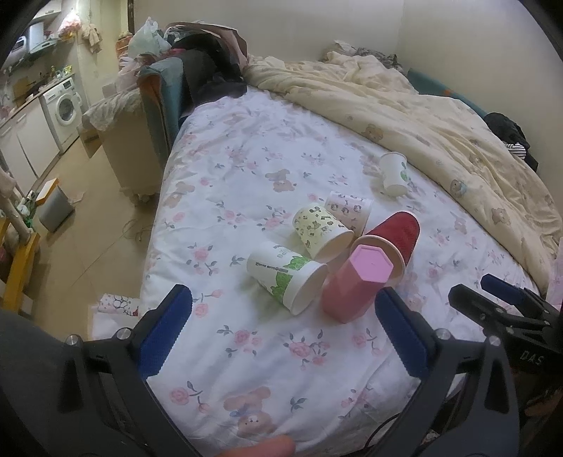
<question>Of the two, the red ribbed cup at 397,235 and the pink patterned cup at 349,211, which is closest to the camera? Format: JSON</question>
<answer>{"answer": "red ribbed cup"}</answer>
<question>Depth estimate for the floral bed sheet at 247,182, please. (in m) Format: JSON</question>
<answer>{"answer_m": 0.406}</answer>
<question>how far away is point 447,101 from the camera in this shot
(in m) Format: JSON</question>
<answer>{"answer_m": 0.657}</answer>
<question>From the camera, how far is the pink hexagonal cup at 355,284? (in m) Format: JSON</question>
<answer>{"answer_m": 0.207}</answer>
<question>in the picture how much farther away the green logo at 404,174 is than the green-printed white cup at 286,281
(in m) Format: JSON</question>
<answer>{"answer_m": 0.179}</answer>
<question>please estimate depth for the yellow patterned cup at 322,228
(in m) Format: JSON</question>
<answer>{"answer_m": 0.280}</answer>
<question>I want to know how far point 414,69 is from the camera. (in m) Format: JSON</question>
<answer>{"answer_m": 1.102}</answer>
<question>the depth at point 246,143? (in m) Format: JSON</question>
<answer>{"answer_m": 0.490}</answer>
